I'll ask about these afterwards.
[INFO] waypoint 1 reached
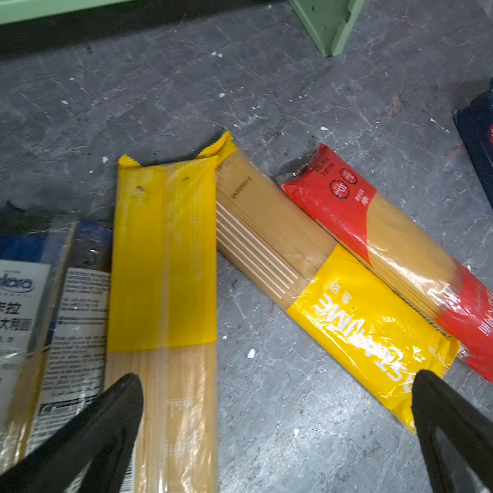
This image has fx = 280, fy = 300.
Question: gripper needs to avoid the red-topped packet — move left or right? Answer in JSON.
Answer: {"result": "left"}

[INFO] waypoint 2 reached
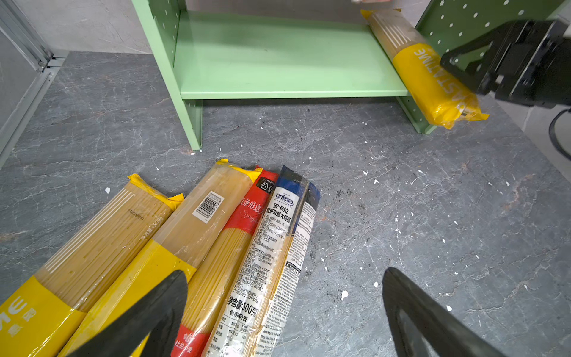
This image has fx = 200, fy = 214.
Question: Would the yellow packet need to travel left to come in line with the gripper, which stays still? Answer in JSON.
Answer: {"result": true}

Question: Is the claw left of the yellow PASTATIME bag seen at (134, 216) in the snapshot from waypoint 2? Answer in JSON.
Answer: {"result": false}

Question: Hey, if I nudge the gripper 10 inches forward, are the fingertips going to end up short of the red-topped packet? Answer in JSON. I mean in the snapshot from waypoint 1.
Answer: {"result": false}

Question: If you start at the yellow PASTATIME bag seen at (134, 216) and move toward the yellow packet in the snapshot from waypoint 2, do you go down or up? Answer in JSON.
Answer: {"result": "up"}

